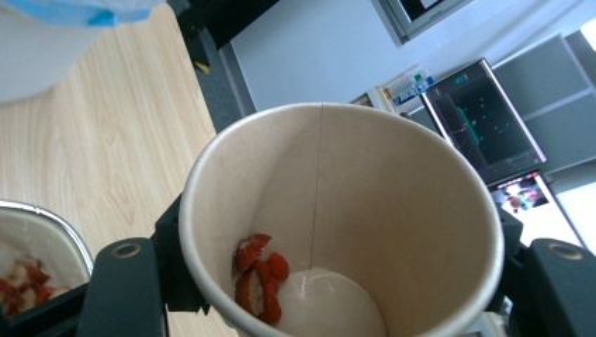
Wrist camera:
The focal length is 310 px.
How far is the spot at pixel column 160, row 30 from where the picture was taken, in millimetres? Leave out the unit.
524
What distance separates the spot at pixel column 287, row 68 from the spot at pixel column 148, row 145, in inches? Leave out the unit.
53.0
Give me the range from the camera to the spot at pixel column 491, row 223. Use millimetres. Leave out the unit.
68
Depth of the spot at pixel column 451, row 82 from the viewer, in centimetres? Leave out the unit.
161.6
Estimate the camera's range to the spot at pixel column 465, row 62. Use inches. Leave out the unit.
60.3
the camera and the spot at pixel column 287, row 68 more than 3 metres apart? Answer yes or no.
no
